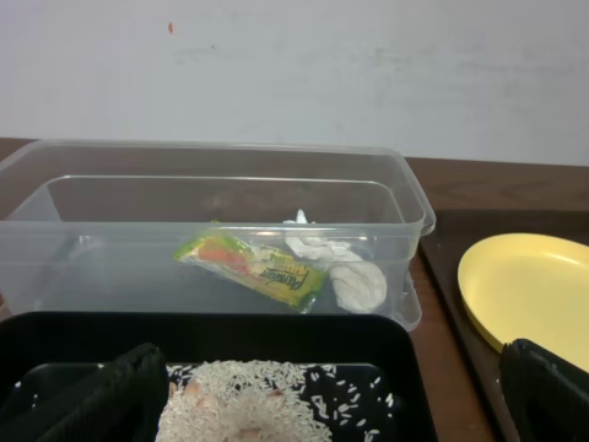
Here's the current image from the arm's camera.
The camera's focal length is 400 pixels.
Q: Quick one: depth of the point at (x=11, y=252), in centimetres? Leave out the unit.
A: 26.9
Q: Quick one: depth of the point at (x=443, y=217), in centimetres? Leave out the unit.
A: 43.9
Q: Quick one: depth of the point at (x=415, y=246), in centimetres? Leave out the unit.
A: 26.9
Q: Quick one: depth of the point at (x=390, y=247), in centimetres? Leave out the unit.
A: 26.9
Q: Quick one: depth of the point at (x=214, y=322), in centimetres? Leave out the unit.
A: 27.3
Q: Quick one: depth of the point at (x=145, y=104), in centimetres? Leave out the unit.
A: 59.4
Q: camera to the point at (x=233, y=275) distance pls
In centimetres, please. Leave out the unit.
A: 28.0
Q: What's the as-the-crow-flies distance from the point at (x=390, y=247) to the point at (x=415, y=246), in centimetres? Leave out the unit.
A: 1.7
